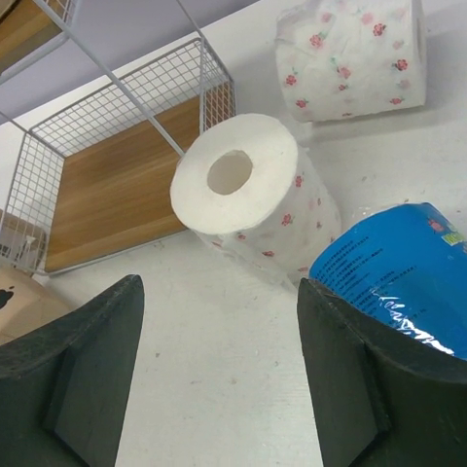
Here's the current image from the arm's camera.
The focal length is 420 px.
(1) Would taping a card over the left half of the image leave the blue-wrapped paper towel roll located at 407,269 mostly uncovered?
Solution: yes
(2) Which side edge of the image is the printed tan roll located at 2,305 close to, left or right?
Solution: left
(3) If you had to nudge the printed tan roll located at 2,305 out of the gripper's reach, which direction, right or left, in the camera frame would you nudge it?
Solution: left
